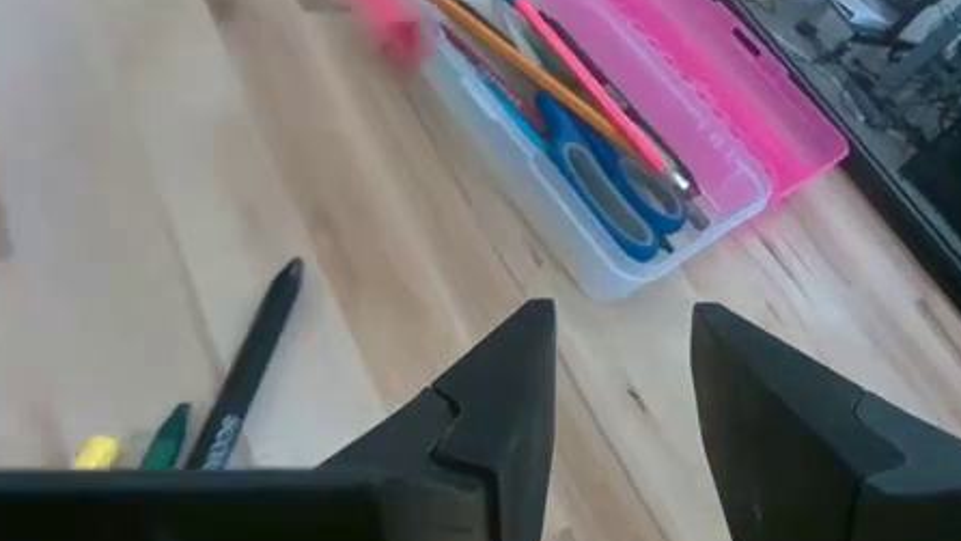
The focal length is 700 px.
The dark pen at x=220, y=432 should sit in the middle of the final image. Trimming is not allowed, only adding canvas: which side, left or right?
left
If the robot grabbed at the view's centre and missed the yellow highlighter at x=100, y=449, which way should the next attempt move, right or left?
left
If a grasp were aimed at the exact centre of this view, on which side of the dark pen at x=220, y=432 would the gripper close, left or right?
right
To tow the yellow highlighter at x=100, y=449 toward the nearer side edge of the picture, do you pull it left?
yes
